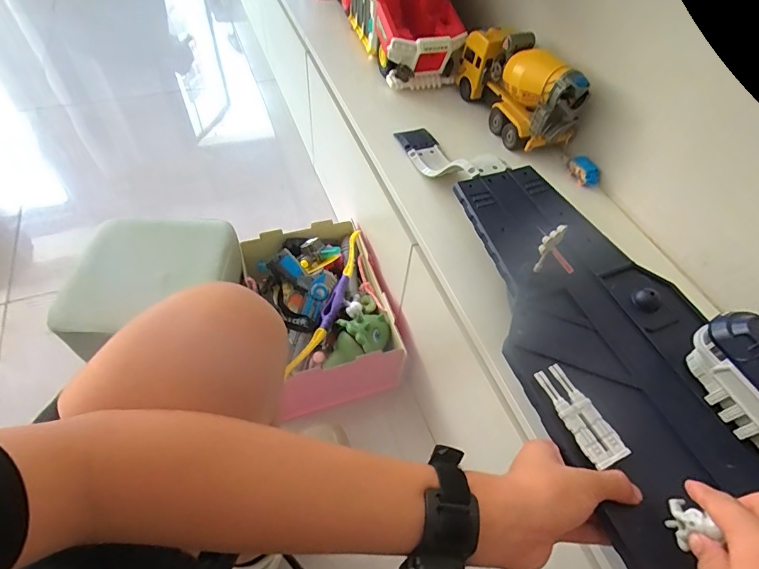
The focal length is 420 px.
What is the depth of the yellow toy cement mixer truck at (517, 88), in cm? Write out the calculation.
Edges: (456, 83), (590, 83)
Real span ≈ 23.1 cm
Span in pixels = 590 − 456 = 134 px
Depth = focal length × real span ÷ span in pixels = 420 × 23.1 ÷ 134 = 72.4 cm
